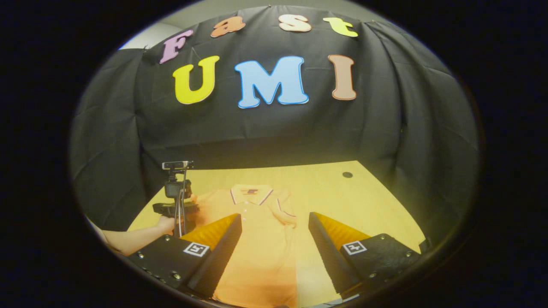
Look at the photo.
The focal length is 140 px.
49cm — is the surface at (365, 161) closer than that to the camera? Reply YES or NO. NO
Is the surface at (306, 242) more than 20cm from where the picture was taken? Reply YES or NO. YES
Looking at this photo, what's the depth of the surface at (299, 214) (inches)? 16.6in, roughly.
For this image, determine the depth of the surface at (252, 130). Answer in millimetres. Roughly 678mm from the viewpoint.
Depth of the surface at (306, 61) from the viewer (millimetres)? About 509mm.
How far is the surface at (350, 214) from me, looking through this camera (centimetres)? That's 38.8cm.
